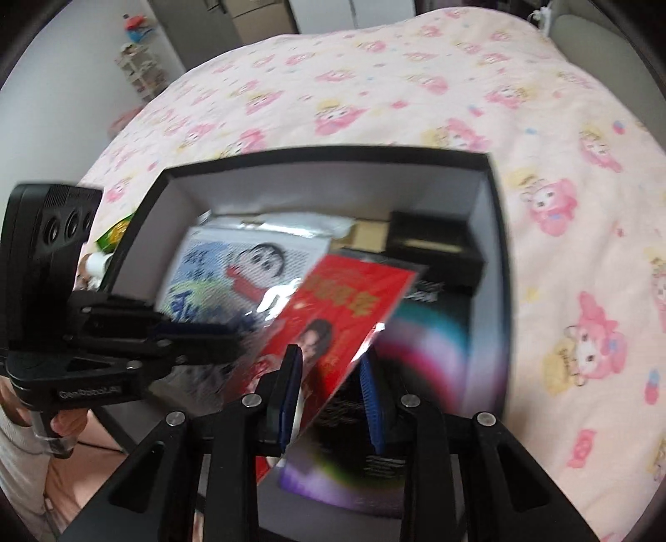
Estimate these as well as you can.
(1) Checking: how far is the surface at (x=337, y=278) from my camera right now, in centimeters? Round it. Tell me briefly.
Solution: Looking through the camera, the surface at (x=337, y=278) is about 15 centimeters away.
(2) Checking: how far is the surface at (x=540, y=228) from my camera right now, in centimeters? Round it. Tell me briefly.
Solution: Looking through the camera, the surface at (x=540, y=228) is about 18 centimeters away.
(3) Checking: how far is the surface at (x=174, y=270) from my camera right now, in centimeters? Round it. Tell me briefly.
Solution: Looking through the camera, the surface at (x=174, y=270) is about 23 centimeters away.
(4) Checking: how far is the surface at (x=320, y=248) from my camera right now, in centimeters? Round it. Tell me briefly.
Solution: Looking through the camera, the surface at (x=320, y=248) is about 20 centimeters away.
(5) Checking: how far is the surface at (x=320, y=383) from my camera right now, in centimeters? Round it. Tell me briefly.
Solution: Looking through the camera, the surface at (x=320, y=383) is about 12 centimeters away.
